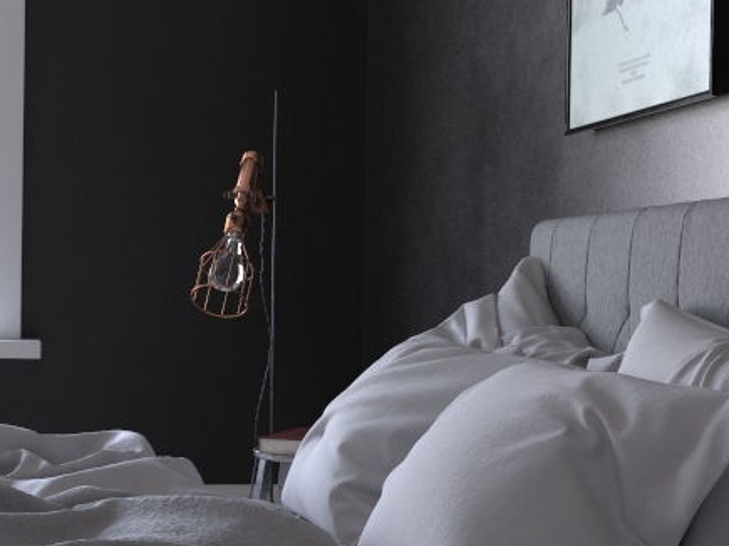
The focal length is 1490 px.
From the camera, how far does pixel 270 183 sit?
6032 millimetres

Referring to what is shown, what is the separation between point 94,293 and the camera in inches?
231

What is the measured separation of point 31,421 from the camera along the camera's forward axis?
19.0 feet

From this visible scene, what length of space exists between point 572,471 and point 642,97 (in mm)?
1403

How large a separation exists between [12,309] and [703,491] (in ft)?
13.0

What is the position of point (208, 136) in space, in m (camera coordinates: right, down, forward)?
(-0.63, -0.55, 5.97)

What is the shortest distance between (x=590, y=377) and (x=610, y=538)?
0.25 metres

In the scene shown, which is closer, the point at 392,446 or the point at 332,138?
the point at 392,446

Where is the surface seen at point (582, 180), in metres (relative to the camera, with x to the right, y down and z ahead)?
(0.55, -0.24, 3.89)

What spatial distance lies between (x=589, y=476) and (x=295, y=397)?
3854 mm

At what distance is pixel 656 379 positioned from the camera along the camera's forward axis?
2.54 m

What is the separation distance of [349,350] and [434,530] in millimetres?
3807

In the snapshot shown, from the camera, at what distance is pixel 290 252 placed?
605 cm

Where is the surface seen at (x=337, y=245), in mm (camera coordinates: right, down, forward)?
(-112, -112, 6096)

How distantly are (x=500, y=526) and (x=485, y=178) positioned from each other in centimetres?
251

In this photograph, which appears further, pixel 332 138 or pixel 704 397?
pixel 332 138

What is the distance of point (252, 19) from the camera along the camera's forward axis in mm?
6021

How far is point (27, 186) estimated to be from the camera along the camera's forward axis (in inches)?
228

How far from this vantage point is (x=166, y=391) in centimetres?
592

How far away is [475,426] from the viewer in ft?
7.94

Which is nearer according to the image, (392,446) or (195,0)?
(392,446)

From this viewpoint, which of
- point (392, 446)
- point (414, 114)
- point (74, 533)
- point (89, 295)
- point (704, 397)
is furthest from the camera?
point (89, 295)

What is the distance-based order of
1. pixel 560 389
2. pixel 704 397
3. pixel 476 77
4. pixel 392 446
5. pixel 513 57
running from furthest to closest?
pixel 476 77
pixel 513 57
pixel 392 446
pixel 560 389
pixel 704 397
